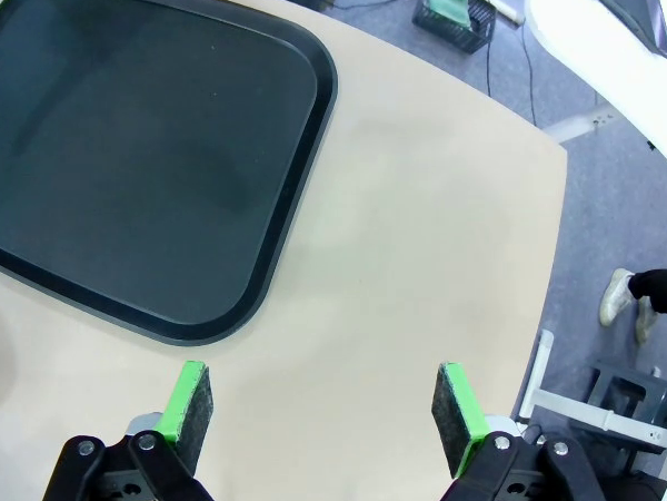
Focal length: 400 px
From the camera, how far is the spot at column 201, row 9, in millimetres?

283 mm

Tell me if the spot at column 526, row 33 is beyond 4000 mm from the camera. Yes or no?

No

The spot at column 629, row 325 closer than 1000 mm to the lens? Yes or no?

No

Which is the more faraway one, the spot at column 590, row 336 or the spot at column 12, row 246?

The spot at column 590, row 336

